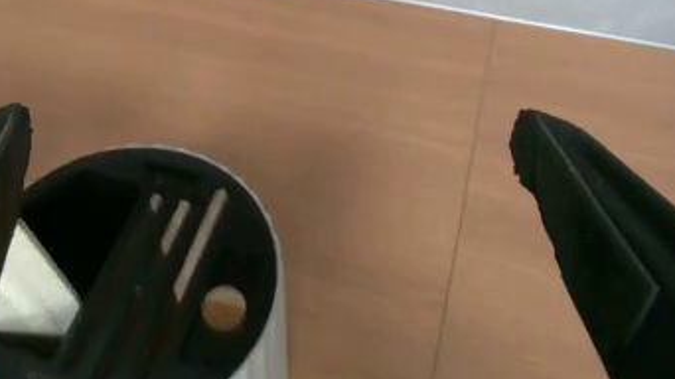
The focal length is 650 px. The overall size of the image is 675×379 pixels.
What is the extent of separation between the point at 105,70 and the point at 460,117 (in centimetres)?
38.3

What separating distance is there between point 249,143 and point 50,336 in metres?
0.367

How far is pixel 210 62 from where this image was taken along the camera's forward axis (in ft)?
2.277

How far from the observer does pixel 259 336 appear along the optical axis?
0.941 feet

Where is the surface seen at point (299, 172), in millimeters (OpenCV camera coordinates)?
(-37, -16, 604)

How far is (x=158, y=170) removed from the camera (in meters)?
0.325

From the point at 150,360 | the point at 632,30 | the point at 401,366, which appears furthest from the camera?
the point at 632,30

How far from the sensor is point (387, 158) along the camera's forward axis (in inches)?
24.34

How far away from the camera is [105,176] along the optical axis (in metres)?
0.321

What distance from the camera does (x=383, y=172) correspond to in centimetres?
60.8

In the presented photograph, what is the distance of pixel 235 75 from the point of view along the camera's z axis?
2.240 ft

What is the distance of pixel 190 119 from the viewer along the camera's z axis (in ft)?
2.110

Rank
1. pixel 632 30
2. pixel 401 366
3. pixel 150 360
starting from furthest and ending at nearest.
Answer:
1. pixel 632 30
2. pixel 401 366
3. pixel 150 360

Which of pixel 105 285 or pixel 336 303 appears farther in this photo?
pixel 336 303

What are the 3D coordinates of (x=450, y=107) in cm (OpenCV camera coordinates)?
(10.9, -8.2, 66.0)

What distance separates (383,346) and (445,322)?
53 millimetres

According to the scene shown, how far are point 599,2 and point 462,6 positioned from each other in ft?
0.428

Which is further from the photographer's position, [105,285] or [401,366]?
[401,366]

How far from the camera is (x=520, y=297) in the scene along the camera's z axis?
543mm

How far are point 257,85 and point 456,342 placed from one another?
0.325 metres

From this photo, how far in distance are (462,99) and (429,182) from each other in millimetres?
114

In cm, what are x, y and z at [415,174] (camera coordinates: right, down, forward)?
(6.8, -1.4, 60.9)

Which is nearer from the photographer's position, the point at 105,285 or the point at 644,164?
the point at 105,285
